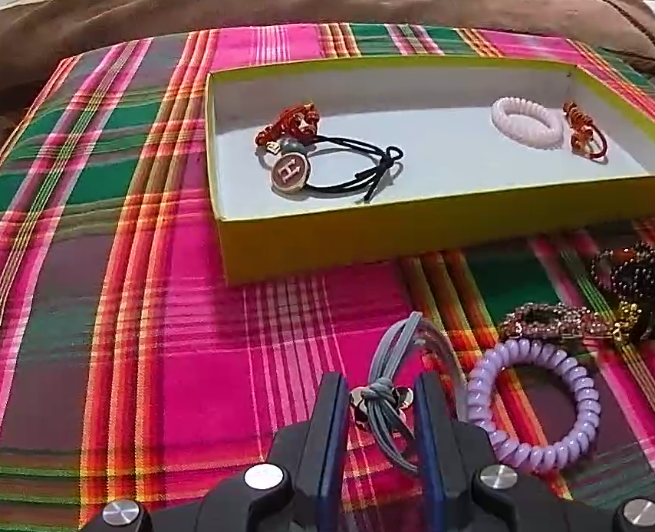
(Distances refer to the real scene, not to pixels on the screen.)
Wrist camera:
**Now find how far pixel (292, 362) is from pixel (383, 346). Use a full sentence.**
The vector from pixel (383, 346) to pixel (292, 362) has a length of 49 millimetres.

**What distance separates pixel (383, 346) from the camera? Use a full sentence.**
The range from the camera to pixel (383, 346) is 129 millimetres.

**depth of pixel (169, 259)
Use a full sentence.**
Pixel (169, 259) has a depth from the camera of 201 millimetres.

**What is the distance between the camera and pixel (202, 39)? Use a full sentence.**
In this image, the depth of pixel (202, 39) is roughly 401 millimetres.

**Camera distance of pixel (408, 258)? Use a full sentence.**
The picture puts pixel (408, 258) at a depth of 204 millimetres.

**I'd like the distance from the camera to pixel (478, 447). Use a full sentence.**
From where the picture was taken, pixel (478, 447) is about 84 millimetres away.

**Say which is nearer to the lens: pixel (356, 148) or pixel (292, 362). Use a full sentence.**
Of the two, pixel (356, 148) and pixel (292, 362), the one nearest the camera is pixel (292, 362).

